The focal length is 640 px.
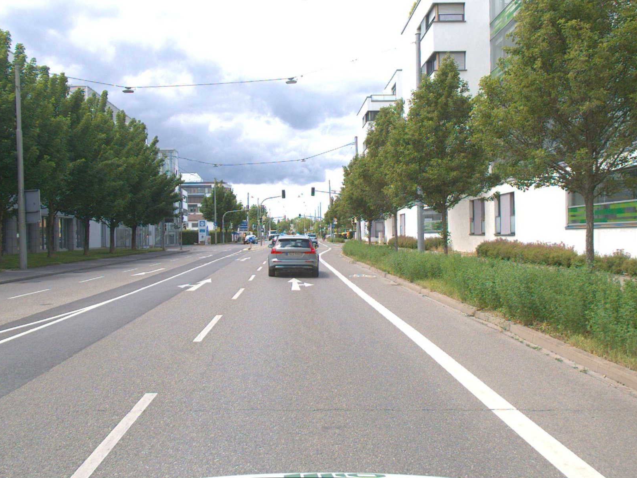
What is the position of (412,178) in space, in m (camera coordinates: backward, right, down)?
(-22.38, 3.24, -2.01)

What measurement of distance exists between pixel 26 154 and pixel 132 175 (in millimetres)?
18780

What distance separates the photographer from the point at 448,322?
11.0 m

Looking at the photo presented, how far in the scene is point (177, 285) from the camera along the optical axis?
61.4ft

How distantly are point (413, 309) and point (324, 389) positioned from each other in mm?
6793

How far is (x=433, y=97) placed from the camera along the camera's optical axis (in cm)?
2232

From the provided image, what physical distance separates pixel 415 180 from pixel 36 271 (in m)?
18.0

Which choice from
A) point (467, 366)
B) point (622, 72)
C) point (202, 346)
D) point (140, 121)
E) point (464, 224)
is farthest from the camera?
point (140, 121)

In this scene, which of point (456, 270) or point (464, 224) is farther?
point (464, 224)

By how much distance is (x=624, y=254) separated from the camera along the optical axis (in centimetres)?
2199

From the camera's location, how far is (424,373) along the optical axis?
711 cm

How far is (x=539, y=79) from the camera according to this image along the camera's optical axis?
424 inches

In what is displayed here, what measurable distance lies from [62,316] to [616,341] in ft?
31.5

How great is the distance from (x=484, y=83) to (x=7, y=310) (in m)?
11.0

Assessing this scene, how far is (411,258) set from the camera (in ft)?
64.6

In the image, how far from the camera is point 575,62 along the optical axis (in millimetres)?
10555

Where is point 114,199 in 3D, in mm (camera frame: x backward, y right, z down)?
(-50462, -16163, -2964)

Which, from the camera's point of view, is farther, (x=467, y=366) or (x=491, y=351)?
(x=491, y=351)

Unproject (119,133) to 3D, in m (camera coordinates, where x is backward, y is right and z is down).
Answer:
(-52.55, -16.45, -8.28)

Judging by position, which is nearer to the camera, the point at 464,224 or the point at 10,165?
the point at 10,165

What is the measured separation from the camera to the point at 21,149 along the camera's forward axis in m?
31.9

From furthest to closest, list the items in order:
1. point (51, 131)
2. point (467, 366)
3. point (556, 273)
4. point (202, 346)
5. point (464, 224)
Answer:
point (464, 224)
point (51, 131)
point (556, 273)
point (202, 346)
point (467, 366)

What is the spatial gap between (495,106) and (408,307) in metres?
4.17
